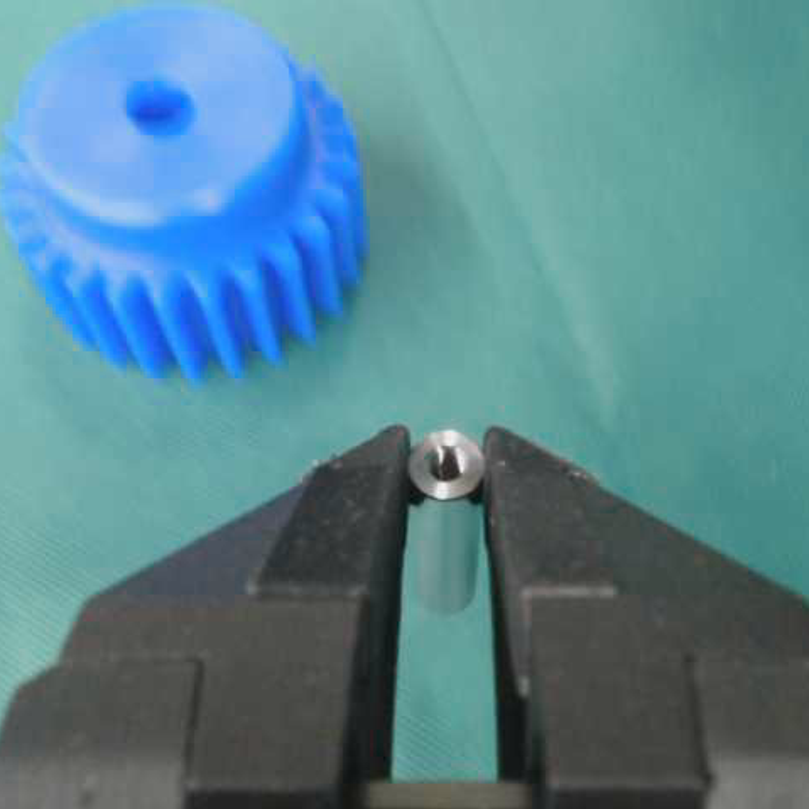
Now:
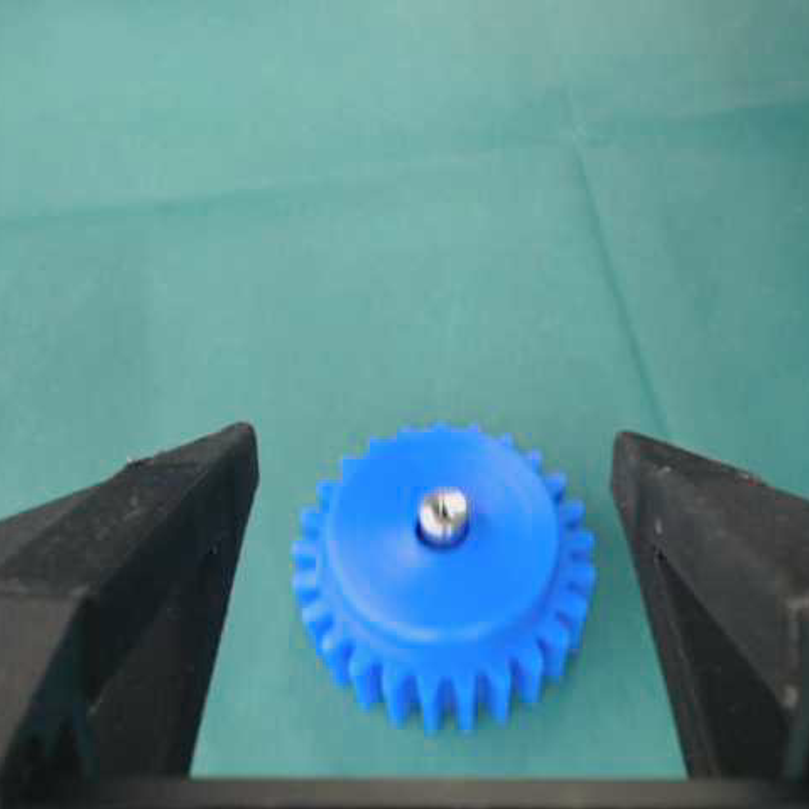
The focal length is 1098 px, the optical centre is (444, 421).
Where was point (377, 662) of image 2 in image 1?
[99, 276]
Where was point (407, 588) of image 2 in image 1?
[122, 175]
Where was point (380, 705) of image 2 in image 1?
[132, 359]
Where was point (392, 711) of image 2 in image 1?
[137, 350]
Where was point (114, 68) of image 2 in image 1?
out of view
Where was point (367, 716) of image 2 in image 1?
[116, 372]
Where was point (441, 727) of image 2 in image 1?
[201, 367]
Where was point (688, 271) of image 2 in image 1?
out of view
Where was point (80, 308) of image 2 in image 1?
out of view
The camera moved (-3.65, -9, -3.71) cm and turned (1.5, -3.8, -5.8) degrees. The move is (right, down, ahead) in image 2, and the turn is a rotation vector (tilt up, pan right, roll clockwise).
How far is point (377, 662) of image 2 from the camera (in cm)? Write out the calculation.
Match in image 1: (99, 276)
Lens distortion: small
Corrected for the turn = (99, 276) rotated by (-1.5, 3.8, 5.8) degrees = (193, 278)
Parallax in y = 278 - 662 = -384 px
Pixels from centre = 278 - 421 = -143 px
Depth = (focal length * move down - pixels from centre * move ahead) / parallax = (1098 * (-9) - (-143) * (-3.71)) / (-384) = (-9882 - 530.53) / (-384) = -10412.53 / (-384) = 27.1 cm
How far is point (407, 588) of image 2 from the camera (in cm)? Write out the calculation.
Match in image 1: (122, 175)
Lens distortion: small
Corrected for the turn = (122, 175) rotated by (-1.5, 3.8, 5.8) degrees = (225, 182)
Parallax in y = 182 - 588 = -406 px
Pixels from centre = 182 - 421 = -239 px
Depth = (focal length * move down - pixels from centre * move ahead) / parallax = (1098 * (-9) - (-239) * (-3.71)) / (-406) = (-9882 - 886.69) / (-406) = -10768.69 / (-406) = 26.5 cm
